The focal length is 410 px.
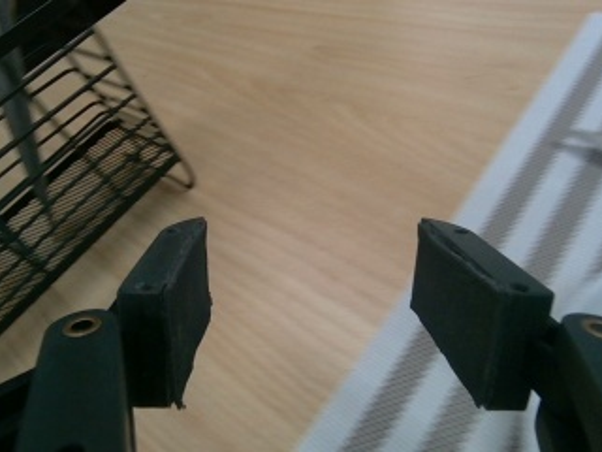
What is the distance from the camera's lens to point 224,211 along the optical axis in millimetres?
248

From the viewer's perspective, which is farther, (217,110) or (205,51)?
(205,51)

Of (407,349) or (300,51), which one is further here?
(300,51)

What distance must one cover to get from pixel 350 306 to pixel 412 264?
0.036 metres

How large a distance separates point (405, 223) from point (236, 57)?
23.1 cm

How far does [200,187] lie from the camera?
266 millimetres

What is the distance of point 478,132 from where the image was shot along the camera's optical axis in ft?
0.779

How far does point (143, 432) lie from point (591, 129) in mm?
268

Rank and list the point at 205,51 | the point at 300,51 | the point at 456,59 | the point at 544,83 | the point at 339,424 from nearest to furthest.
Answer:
the point at 339,424, the point at 544,83, the point at 456,59, the point at 300,51, the point at 205,51

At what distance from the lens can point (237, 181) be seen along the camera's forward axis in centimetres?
26.1

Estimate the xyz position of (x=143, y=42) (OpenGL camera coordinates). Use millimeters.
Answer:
(-167, 195, -422)

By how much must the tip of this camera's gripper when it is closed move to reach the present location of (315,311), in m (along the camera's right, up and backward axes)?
(0.005, -0.034, -0.083)

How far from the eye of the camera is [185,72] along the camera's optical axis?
36.1 centimetres

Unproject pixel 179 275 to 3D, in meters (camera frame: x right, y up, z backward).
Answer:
(-0.023, -0.009, -0.075)

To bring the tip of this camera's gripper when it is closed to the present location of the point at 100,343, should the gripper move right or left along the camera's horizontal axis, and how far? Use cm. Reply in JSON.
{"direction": "left", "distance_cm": 3.2}

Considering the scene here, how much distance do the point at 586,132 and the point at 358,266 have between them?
5.19 inches

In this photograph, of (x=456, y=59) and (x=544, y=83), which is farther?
(x=456, y=59)

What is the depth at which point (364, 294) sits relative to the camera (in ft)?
0.641

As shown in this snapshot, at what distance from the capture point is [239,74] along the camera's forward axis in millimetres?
336

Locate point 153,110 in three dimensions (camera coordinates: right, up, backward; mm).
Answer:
(-125, 98, -337)

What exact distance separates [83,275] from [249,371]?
0.131m

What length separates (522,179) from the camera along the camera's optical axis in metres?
0.212

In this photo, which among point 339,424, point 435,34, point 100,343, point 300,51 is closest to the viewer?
point 100,343

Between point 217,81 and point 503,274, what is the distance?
1.024 feet

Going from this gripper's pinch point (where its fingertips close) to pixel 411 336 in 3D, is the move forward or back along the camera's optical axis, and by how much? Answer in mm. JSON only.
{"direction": "forward", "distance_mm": 65}

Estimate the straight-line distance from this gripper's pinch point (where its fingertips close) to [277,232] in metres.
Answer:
0.117

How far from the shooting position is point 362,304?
7.60 inches
